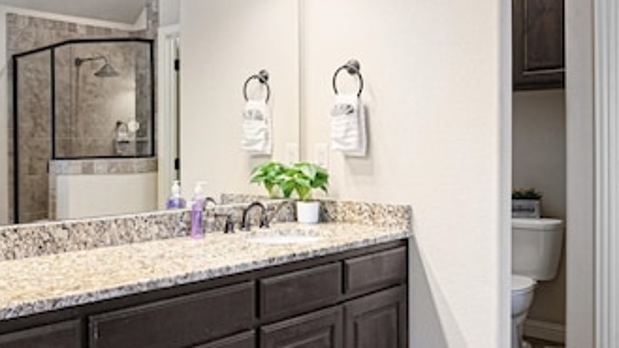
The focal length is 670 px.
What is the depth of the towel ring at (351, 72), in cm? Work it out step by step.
Opposite edges: (357, 60), (357, 96)
Actual span ~ 16.0 cm
Span in pixels = 96 - 60 = 36 px
Distance from the camera = focal length * actual span / span in pixels = 670 * 16.0 / 36 = 297.8 cm
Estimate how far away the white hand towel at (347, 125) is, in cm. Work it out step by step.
Opposite edges: (349, 93), (349, 157)
Actual span ~ 27.0 cm
Span in pixels = 157 - 93 = 64 px
Distance from the camera = focal length * actual span / span in pixels = 670 * 27.0 / 64 = 282.7 cm
